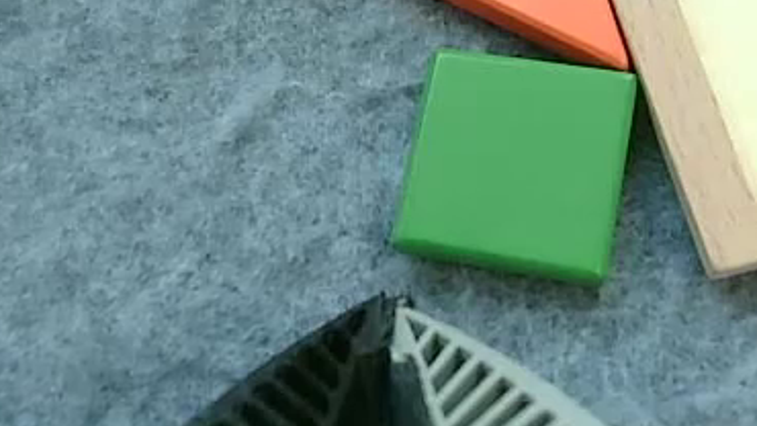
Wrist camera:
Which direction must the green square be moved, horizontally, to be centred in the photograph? left
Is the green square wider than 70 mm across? no
